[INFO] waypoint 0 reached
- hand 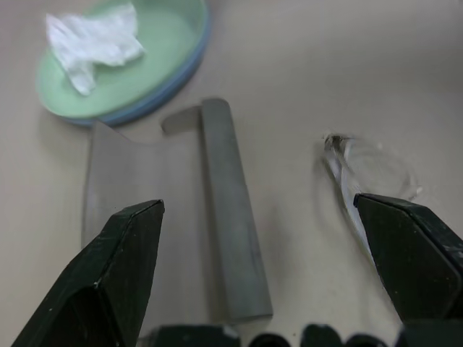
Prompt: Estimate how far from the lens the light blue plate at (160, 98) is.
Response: About 25.3 cm

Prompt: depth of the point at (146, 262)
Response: About 8.3 cm

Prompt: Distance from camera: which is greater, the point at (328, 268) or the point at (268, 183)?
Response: The point at (268, 183)

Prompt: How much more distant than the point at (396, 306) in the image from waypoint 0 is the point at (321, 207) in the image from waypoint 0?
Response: About 9.6 cm

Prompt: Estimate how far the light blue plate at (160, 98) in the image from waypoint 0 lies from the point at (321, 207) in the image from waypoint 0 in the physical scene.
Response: About 16.7 cm

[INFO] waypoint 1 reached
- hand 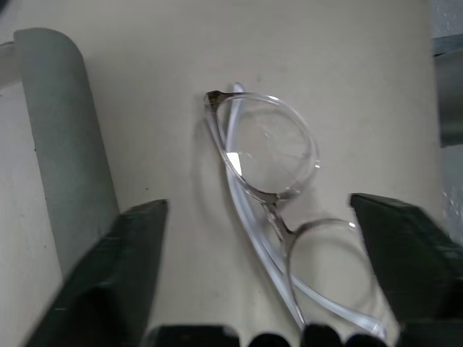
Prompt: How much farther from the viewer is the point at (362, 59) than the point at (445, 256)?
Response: About 7.8 cm

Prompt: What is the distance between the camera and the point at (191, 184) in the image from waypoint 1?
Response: About 14.2 cm

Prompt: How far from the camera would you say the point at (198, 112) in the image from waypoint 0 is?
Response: About 24.0 cm

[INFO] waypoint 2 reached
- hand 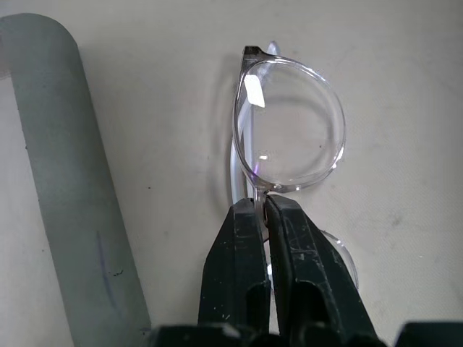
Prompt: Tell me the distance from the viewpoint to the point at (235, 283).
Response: About 6.2 cm

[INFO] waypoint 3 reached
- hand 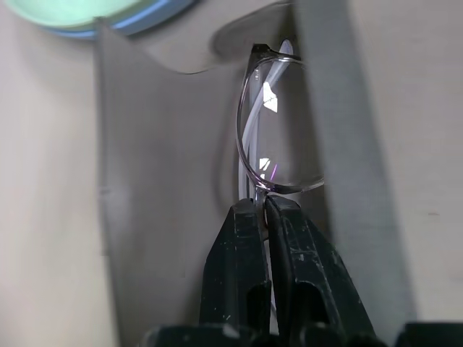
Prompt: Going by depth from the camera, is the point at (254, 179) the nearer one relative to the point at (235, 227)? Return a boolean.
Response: False

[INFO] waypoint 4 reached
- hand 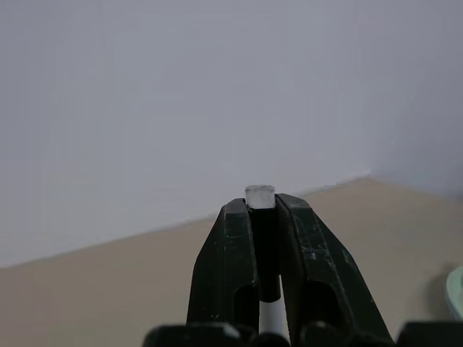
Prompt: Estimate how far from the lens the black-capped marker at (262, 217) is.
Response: About 8.9 cm

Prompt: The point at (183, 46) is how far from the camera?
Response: About 47.3 cm

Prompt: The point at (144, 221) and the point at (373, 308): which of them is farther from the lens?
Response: The point at (144, 221)

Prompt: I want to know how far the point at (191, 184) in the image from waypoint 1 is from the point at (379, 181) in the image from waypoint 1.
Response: About 8.8 cm

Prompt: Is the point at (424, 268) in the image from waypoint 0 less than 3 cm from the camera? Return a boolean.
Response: False

